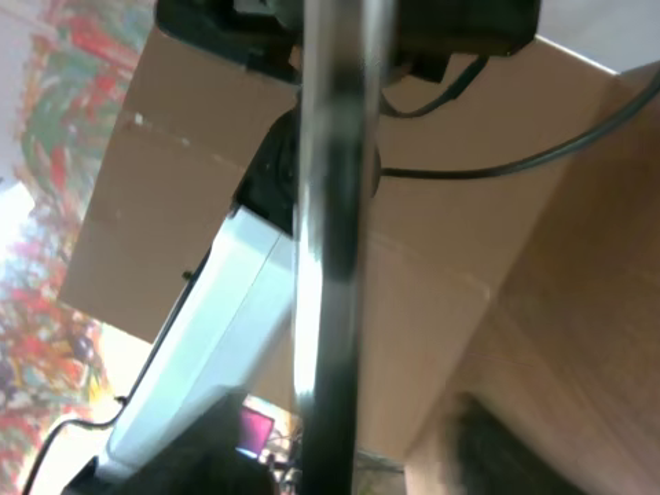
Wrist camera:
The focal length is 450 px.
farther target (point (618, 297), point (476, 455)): Point (618, 297)
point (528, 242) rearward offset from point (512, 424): 19.4 centimeters
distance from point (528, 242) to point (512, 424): 32.5 centimeters
